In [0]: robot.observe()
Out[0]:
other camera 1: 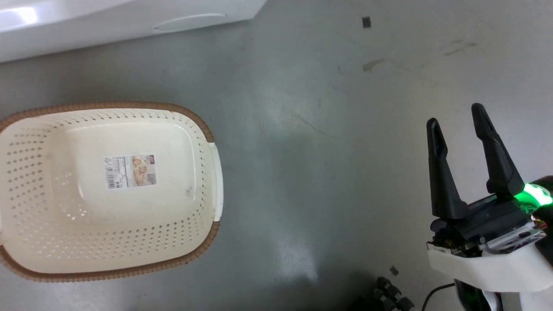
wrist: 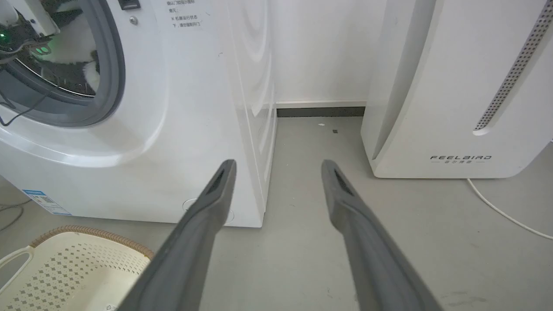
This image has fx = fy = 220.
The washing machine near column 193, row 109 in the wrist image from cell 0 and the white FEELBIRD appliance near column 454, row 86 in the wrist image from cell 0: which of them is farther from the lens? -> The white FEELBIRD appliance, it's more distant.
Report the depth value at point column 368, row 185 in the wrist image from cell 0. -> Its depth is about 61.5 cm.
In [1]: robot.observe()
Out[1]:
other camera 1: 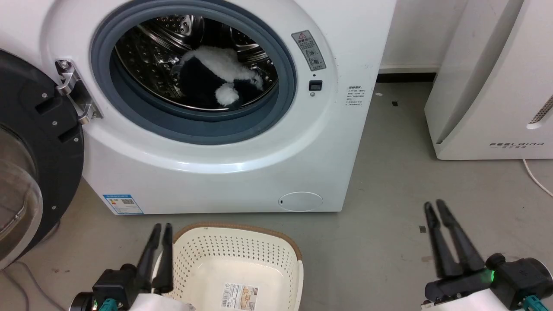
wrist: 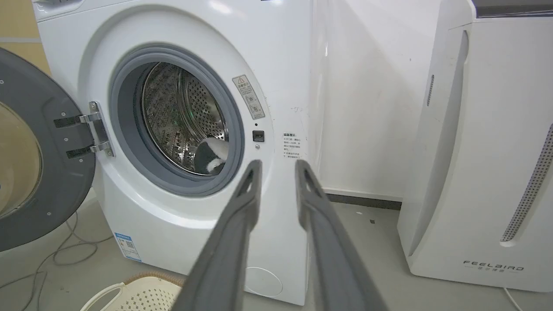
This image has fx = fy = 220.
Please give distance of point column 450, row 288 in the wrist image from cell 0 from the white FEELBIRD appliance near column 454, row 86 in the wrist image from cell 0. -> About 39.7 cm, straight-line.
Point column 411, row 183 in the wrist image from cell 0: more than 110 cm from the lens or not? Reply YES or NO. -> NO.
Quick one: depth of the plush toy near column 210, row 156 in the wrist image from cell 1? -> Its depth is about 65.7 cm.
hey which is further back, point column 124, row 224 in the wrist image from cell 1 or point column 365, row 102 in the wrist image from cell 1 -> Point column 365, row 102 in the wrist image from cell 1, it's more distant.
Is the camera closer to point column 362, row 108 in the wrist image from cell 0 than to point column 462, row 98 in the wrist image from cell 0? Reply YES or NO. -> NO.
